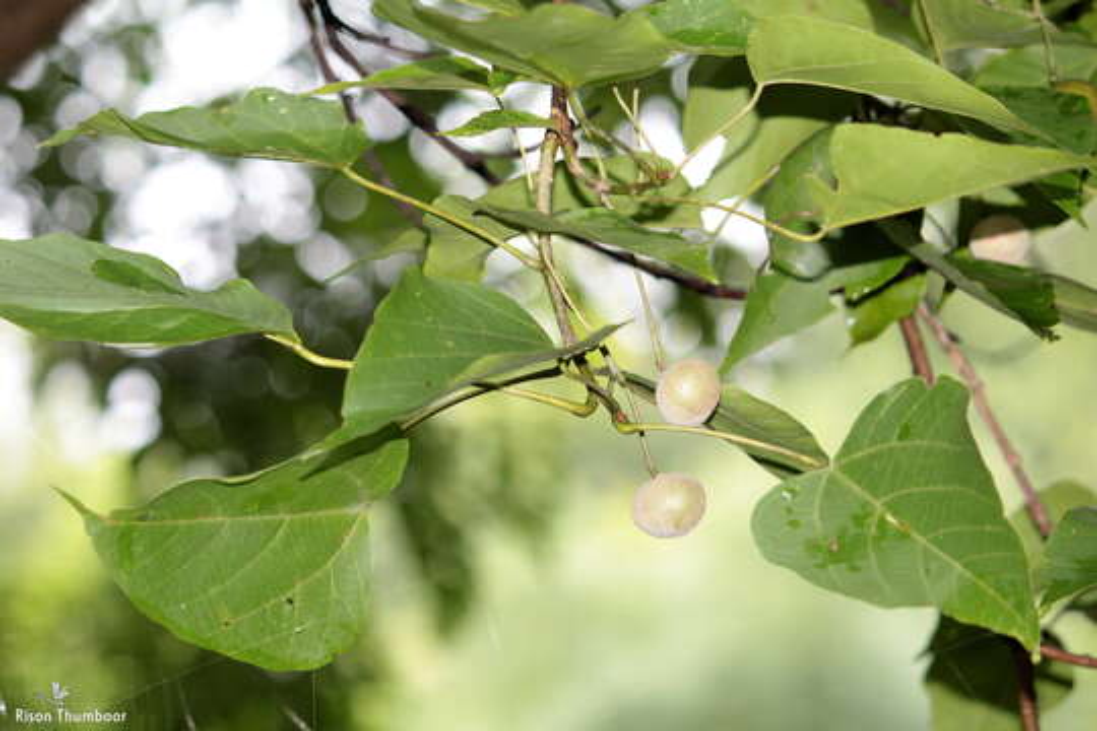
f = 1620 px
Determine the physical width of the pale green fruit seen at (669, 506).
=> 3 centimetres
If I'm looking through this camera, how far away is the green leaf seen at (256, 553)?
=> 56 centimetres
